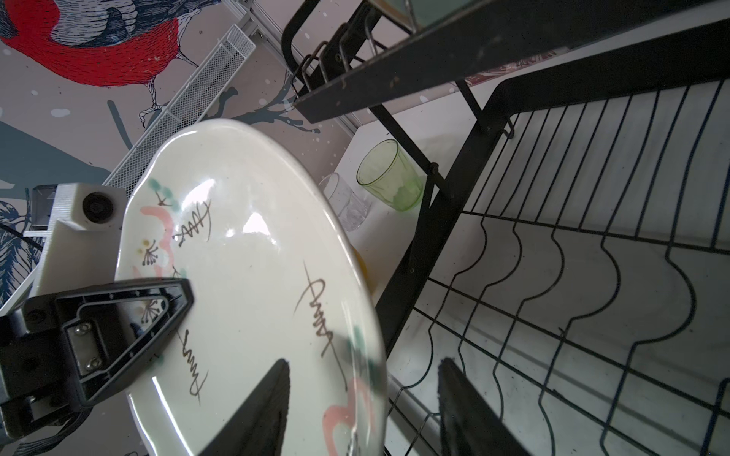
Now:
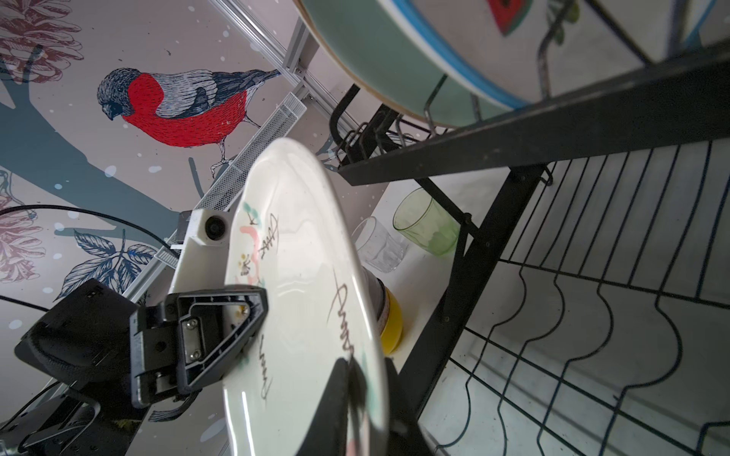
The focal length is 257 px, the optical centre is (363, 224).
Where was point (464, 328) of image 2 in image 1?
[428, 279]
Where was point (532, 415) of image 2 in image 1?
[489, 352]
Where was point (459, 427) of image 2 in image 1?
[422, 369]
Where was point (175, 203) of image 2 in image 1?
[96, 157]
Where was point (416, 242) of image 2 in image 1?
[381, 198]
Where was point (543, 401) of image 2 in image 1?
[498, 338]
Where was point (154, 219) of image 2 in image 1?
[68, 176]
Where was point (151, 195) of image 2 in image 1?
[60, 146]
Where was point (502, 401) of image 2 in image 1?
[462, 342]
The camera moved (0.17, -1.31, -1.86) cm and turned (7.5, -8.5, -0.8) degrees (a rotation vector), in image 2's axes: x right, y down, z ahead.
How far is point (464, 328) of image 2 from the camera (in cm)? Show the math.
Same point in image 1: (428, 279)
Lens distortion: small
Corrected for the turn = (428, 279) rotated by (-7.5, 8.5, 0.8) degrees = (473, 321)
Shift in x = 473 - 464 = 9 px, too small to triangulate
Depth by eye ≈ 30.1 cm
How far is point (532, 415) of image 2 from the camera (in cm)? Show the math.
Same point in image 1: (489, 352)
Lens distortion: small, but non-square pixels can throw off triangulation
Depth by eye ≈ 21.6 cm
